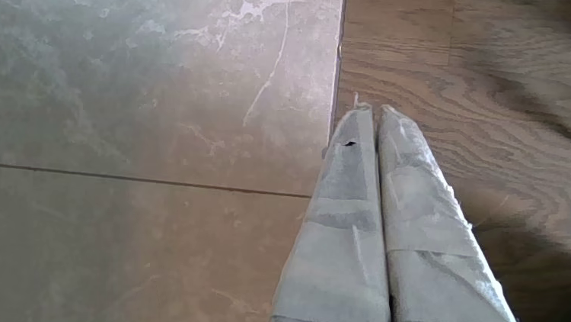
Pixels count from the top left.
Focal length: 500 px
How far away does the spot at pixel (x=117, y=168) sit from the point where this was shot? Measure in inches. 23.7 inches
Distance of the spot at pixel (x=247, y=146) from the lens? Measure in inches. 23.2 inches
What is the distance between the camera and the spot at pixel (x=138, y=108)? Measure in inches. 23.6 inches
